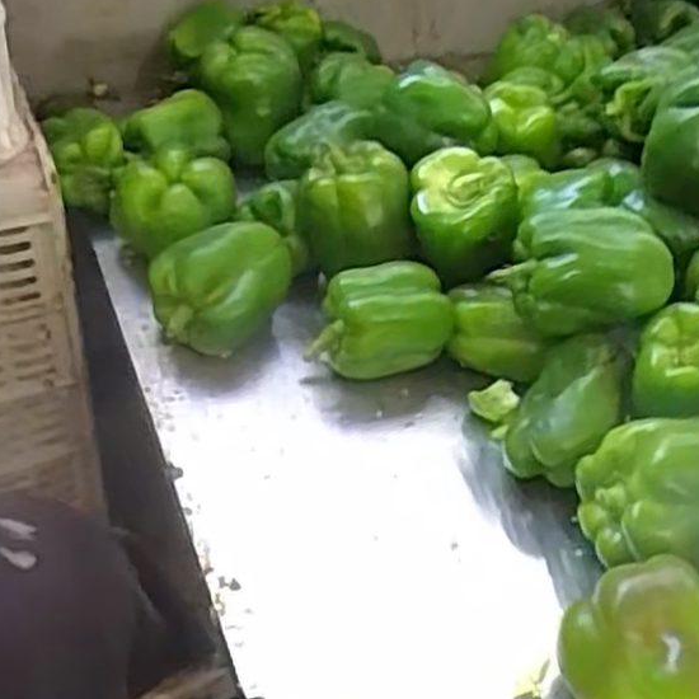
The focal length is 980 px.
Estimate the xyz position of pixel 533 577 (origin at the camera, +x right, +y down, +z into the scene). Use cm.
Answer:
(11.5, 14.2, 61.1)

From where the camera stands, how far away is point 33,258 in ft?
2.477

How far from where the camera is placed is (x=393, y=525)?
0.618 metres

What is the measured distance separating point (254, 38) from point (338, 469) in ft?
1.413

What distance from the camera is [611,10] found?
3.763 ft

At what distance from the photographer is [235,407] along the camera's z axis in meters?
0.693

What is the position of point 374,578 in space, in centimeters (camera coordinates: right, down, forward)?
(1.5, 13.6, 58.4)

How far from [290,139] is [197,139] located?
0.086m

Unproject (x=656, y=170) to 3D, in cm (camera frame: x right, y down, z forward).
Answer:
(24.1, -14.0, 75.3)

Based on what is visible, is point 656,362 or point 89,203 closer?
point 656,362

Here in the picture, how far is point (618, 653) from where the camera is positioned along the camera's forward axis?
1.646ft

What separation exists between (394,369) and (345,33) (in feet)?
1.498

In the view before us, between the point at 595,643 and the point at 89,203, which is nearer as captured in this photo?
the point at 595,643

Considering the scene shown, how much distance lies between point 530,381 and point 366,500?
166 millimetres

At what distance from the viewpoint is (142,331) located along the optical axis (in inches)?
29.63

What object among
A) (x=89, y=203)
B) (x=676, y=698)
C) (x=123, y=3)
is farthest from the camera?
(x=123, y=3)

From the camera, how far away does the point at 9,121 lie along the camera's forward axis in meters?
0.686

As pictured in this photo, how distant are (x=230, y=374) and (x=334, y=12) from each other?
499 mm

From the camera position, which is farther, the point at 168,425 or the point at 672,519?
the point at 168,425

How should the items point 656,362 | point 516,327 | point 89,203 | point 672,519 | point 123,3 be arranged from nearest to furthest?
point 672,519 → point 656,362 → point 516,327 → point 89,203 → point 123,3

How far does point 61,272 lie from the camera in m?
0.776

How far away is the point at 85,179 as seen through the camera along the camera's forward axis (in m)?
0.811

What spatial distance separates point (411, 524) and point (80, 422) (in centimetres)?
36.8
